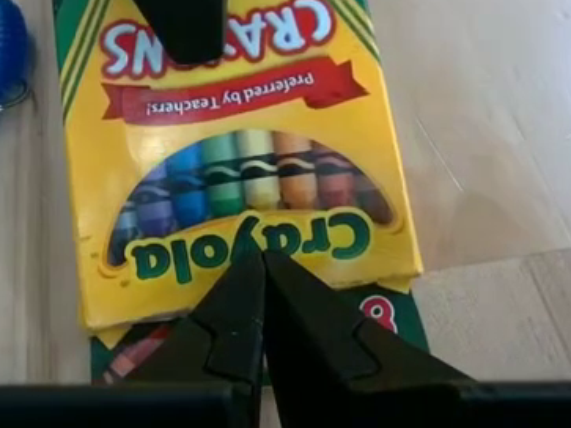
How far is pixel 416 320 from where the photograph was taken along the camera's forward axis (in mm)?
101

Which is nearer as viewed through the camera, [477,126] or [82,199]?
[82,199]

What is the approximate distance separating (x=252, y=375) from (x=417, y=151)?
7.2 centimetres

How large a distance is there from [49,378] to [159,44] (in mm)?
70

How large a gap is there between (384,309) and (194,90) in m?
0.057

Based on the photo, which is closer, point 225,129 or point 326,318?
point 326,318

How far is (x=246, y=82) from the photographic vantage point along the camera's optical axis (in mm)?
105

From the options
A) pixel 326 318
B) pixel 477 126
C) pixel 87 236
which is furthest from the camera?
pixel 477 126

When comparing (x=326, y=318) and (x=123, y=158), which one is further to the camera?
(x=123, y=158)

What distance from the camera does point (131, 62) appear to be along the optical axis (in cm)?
10.3

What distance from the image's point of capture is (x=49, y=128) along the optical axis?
11.4cm

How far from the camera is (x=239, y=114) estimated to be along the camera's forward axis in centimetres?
10.4

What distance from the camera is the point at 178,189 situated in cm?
10.0

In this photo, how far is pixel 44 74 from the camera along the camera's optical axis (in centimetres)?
12.0

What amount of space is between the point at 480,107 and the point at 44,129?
0.101 metres

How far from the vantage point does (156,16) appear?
0.319 ft

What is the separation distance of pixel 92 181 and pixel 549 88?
0.347 ft

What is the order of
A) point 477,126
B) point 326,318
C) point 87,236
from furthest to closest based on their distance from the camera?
point 477,126 → point 87,236 → point 326,318

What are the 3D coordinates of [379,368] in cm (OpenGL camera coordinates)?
(1.1, -1.8, -6.3)

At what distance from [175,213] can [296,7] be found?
0.051m

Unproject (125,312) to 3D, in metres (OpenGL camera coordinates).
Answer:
(-0.030, -0.018, -0.094)

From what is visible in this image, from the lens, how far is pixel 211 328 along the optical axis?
7.2 centimetres

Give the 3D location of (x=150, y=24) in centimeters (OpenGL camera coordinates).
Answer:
(-2.7, 3.7, -9.8)
